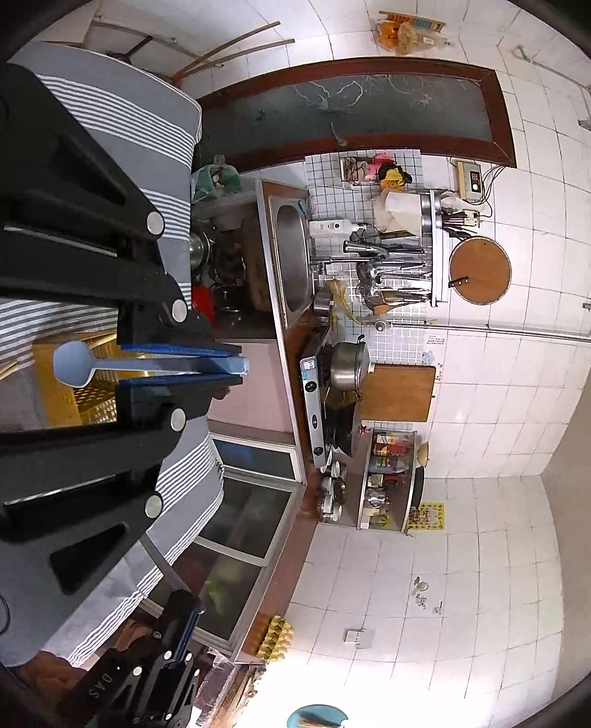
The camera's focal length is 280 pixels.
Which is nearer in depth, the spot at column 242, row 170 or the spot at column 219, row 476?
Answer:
the spot at column 219, row 476
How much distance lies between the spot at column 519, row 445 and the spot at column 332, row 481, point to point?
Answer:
around 1.54 m
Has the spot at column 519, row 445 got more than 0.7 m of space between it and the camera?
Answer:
yes
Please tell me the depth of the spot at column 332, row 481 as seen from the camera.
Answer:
around 1.96 m
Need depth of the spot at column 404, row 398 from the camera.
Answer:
around 1.71 m
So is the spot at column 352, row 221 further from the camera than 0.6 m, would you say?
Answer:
yes
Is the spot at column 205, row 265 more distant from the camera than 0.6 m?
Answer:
yes
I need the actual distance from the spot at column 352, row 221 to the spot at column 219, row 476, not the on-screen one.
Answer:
around 1.30 m
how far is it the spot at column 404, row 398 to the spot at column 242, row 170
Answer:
around 1.71 m
